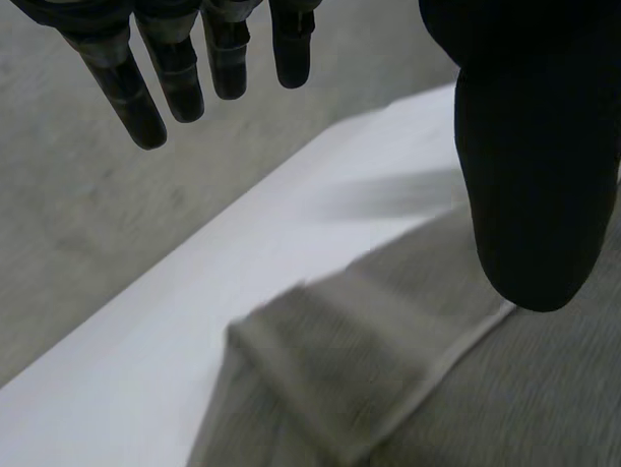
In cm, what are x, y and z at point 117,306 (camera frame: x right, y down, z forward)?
(-29.1, 11.0, 59.4)

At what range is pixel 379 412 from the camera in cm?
22.3

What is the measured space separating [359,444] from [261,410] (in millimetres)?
81

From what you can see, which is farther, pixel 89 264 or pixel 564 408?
pixel 89 264

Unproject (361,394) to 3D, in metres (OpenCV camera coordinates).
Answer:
(0.031, 0.097, 0.240)

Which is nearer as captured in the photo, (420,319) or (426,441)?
(426,441)

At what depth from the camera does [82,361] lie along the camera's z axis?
0.48 m

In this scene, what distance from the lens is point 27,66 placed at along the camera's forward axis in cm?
56.6

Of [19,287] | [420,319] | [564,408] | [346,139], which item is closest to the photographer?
[564,408]

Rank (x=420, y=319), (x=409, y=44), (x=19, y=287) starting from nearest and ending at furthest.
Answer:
(x=420, y=319) < (x=19, y=287) < (x=409, y=44)

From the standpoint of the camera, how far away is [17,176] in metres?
0.56

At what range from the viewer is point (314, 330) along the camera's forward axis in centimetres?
31.4

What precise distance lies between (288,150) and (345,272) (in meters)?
0.57

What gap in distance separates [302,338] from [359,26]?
3.189ft

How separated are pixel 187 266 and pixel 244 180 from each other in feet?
0.89

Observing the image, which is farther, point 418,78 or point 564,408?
point 418,78

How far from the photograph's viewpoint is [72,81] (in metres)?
0.60

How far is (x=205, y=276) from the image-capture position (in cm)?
51.9

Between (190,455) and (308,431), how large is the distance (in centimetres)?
9.0

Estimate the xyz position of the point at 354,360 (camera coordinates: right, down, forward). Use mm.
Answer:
(29, 85, 265)

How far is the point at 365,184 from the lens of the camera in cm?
52.5

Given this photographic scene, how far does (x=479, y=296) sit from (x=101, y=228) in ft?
1.90

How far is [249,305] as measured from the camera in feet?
1.29
